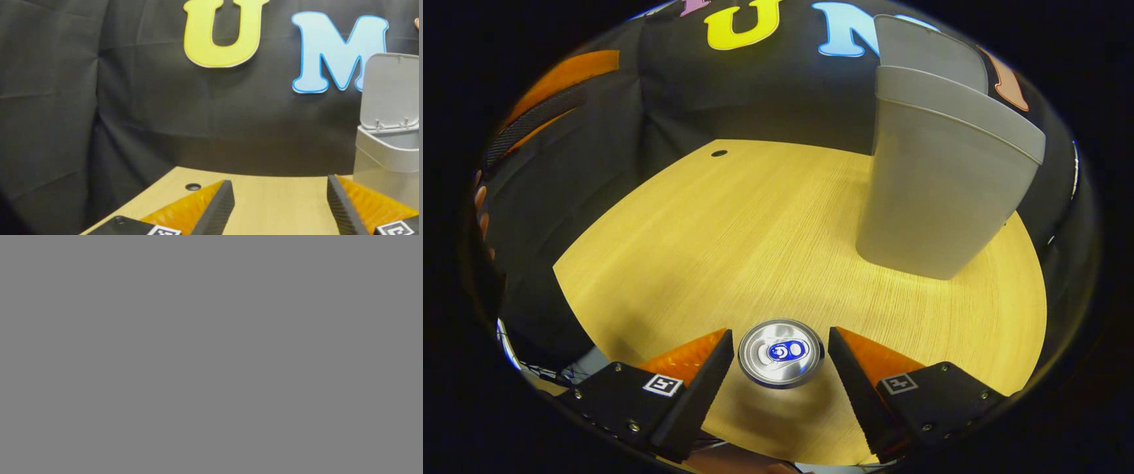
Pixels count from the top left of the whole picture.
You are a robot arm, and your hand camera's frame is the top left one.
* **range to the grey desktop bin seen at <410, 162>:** 218 millimeters
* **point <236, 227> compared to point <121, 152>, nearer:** point <236, 227>
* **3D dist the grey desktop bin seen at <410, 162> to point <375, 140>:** 101 millimeters
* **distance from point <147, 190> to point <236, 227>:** 362 millimeters
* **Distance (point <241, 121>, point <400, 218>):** 720 millimeters
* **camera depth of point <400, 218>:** 59 millimeters
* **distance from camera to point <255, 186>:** 723 millimeters
